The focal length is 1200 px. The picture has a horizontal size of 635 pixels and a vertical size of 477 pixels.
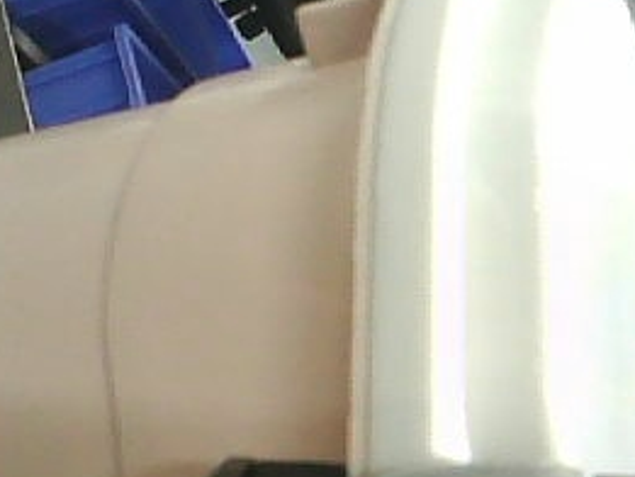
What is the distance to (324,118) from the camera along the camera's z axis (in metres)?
0.122

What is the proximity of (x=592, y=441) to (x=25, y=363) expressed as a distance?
57mm

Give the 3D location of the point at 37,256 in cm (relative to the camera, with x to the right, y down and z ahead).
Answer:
(-2.8, 0.2, 12.7)

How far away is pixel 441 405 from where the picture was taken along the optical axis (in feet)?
0.303

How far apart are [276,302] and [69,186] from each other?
1.26 inches

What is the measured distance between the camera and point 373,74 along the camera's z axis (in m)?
0.110

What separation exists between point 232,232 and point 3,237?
2.9cm

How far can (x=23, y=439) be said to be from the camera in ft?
0.401

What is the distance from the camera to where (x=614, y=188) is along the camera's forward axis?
0.130 meters

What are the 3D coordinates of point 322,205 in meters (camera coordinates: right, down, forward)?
(0.000, -0.003, 0.115)

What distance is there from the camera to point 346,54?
129mm

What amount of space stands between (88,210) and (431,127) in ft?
0.137

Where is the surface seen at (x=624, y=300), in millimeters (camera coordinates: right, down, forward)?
(32, 6, 124)

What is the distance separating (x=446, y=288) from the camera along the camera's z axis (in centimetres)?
9.6

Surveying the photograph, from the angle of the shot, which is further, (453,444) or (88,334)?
(88,334)

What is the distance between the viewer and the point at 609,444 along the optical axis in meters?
0.111

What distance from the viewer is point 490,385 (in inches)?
3.71

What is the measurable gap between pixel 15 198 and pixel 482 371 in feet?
0.207

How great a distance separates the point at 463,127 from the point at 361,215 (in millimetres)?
12
